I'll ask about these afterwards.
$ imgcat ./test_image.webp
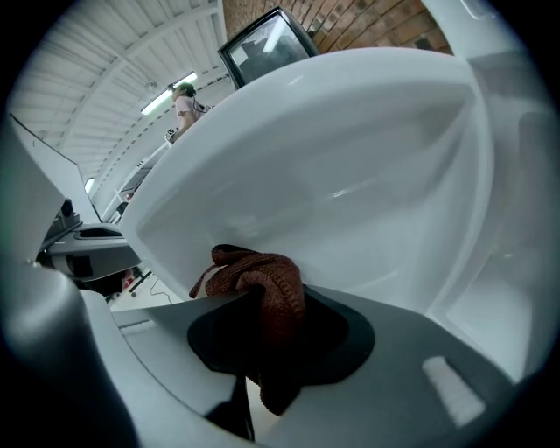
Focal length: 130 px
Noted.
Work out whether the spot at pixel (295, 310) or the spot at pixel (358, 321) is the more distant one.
The spot at pixel (295, 310).

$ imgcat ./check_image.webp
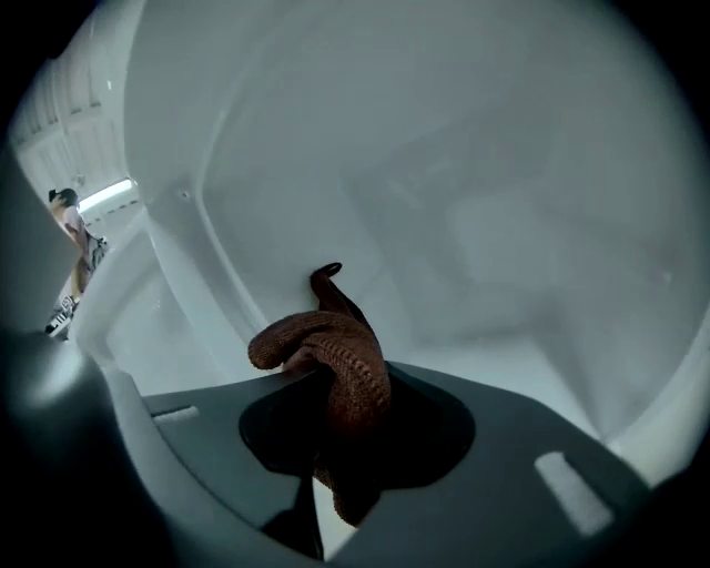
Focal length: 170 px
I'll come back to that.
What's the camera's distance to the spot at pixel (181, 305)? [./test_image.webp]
Approx. 2.1 inches.

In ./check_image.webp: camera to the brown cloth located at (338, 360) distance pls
Approx. 3.1 inches.

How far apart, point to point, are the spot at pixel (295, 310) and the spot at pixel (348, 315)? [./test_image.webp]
Approx. 1.4 inches.

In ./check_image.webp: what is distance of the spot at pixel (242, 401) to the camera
Approx. 1.8 inches.

